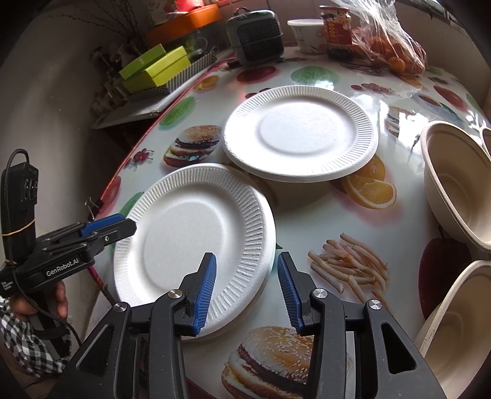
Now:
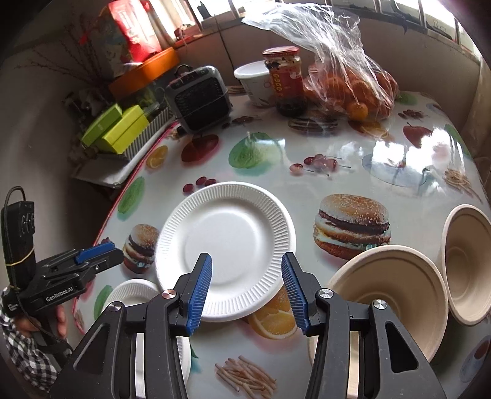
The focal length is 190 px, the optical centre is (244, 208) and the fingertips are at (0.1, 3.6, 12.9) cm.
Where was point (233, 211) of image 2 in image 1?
[309, 104]
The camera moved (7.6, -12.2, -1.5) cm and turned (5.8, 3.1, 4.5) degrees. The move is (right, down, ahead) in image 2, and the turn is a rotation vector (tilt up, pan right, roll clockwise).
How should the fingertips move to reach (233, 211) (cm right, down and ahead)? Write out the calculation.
In image 1: (309, 104)
Lens distortion: too large to triangulate
Depth by eye ≈ 24.2 cm
Right of the camera = (x − centre x) × depth ÷ focal length = (233 − 244) × 24.2 ÷ 190 = -1.4 cm
Down from the camera = (y − centre y) × depth ÷ focal length = (211 − 208) × 24.2 ÷ 190 = 0.4 cm
Offset = (right, down, depth) − fingertips = (-1.4, 0.4, 24.2) − (0.1, 3.6, 12.9) = (-1.5, -3.2, 11.3) cm
Between the fingers? no
